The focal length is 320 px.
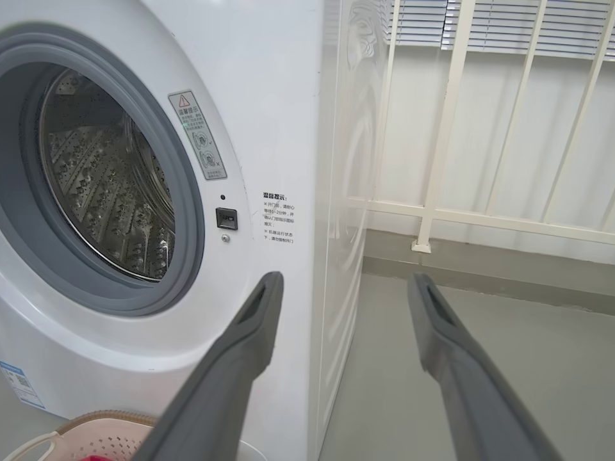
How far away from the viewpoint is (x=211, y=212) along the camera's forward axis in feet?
1.081

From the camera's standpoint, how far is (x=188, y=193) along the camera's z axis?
12.76 inches

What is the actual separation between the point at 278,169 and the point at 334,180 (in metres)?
0.070

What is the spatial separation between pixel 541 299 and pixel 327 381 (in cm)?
89.2

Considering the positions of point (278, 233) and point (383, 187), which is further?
point (383, 187)

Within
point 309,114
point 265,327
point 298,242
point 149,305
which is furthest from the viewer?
point 149,305

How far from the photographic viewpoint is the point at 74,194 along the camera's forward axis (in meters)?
0.547

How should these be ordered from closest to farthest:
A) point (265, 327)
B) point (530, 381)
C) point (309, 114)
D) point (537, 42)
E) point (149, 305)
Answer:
point (265, 327), point (309, 114), point (149, 305), point (530, 381), point (537, 42)

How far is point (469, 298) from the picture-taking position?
0.998m

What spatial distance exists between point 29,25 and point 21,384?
594 millimetres

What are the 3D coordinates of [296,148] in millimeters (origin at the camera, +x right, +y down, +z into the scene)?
(-9, -67, 257)

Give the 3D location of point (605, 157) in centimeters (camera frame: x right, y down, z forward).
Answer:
(98.2, -24.1, 94.2)

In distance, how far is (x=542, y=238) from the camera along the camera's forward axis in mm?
1107

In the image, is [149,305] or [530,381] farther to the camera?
[530,381]

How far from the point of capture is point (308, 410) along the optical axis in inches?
14.82

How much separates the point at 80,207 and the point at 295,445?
1.662 ft

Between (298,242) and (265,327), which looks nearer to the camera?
(265,327)

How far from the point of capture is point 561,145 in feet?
3.180

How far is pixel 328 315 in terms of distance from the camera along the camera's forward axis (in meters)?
0.400

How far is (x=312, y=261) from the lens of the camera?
0.972 ft

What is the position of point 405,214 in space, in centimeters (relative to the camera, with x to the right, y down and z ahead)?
(33.8, -5.7, 107.0)

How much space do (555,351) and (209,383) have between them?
1.013 metres

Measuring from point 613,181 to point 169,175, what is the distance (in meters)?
1.332
